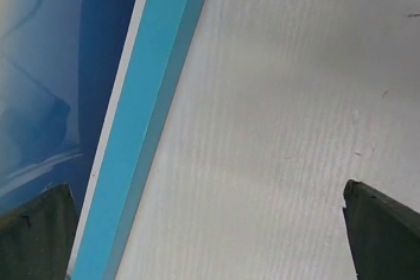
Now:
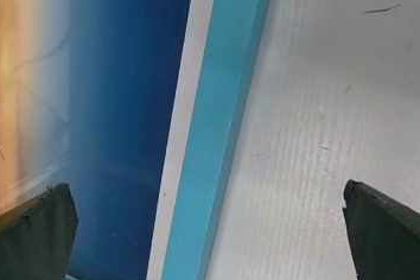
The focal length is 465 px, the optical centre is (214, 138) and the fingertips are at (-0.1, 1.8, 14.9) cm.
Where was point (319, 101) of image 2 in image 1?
[353, 106]
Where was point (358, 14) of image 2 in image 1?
[400, 18]
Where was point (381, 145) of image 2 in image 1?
[416, 153]
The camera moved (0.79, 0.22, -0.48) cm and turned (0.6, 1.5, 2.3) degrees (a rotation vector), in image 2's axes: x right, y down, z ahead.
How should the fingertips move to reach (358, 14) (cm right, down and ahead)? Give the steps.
Match in image 1: (400, 18)
Lens distortion: small
Corrected for the turn = (400, 18) rotated by (-0.6, -1.5, -2.3) degrees = (381, 17)
Disparity in x = 381 - 358 = 23 px
Pixels from centre = 381 - 214 = 167 px
Depth = (focal length * move right - pixels from centre * move ahead) / disparity = (465 * 0.79 - 167 * (-0.48)) / 23 = (367.35 - (-80.16)) / 23 = 447.51 / 23 = 19.5 cm
Right of the camera = (x - centre x) * depth / focal length = (358 - 214) * 19.5 / 465 = 6.0 cm
Down from the camera = (y - centre y) * depth / focal length = (14 - 138) * 19.5 / 465 = -5.2 cm
From the fingertips = (right, down, depth) - fingertips = (6.0, -5.2, 19.5) - (-0.1, 1.8, 14.9) = (6.1, -7.0, 4.6) cm
Between the fingers? no
